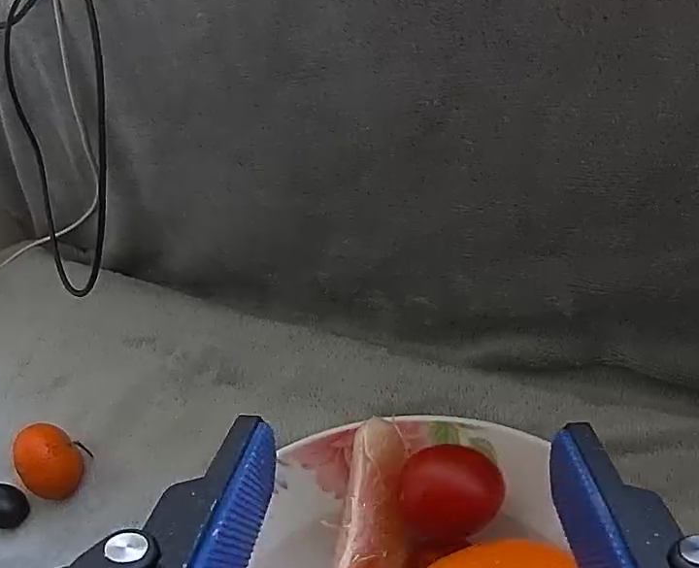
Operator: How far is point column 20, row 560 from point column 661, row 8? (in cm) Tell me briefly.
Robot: That's roughly 33.8 cm.
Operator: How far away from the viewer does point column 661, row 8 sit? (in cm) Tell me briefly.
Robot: Maybe 12.9 cm.
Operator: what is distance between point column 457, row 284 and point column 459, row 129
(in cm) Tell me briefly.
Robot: The distance is about 7.9 cm.
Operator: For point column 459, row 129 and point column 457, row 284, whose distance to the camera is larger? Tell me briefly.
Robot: That's point column 457, row 284.
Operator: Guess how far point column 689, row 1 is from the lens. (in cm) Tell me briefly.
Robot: 12.4 cm from the camera.
